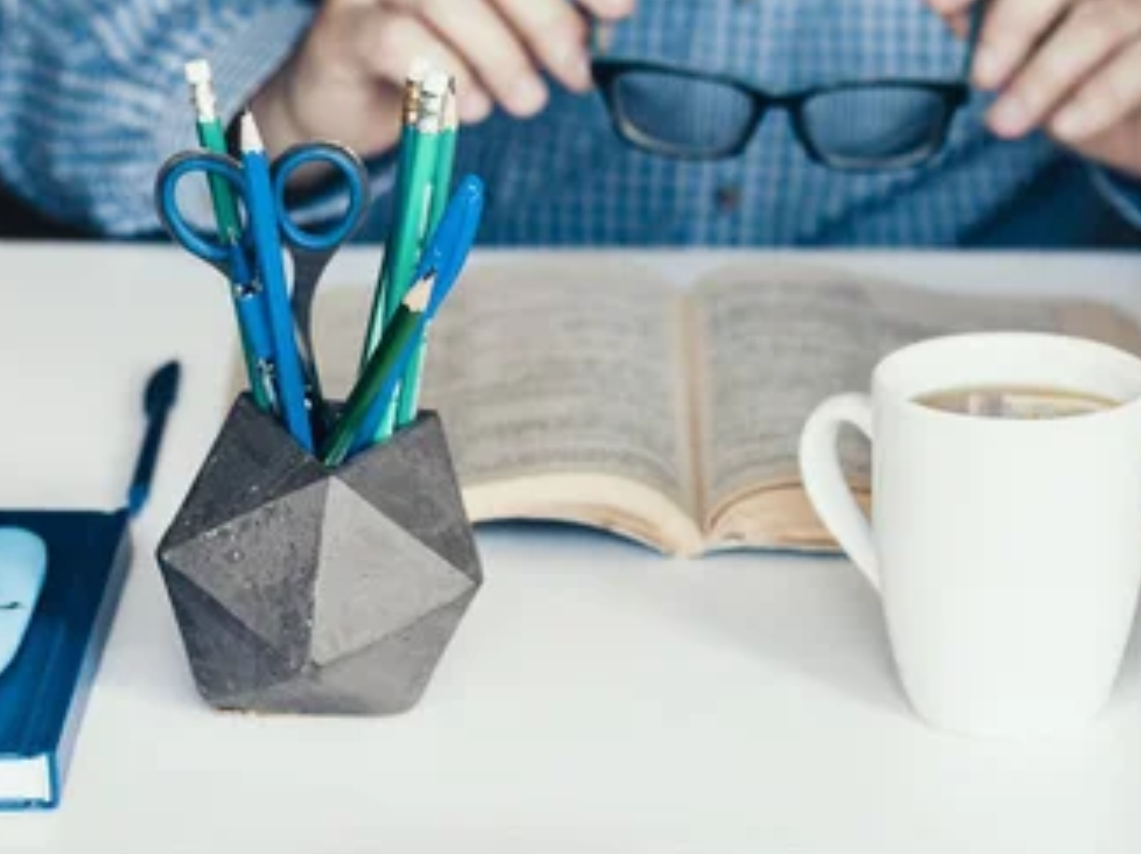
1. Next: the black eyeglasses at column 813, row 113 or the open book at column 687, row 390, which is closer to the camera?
The open book, by the look of it.
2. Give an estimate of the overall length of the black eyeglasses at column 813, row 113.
I'd say 0.13 m.
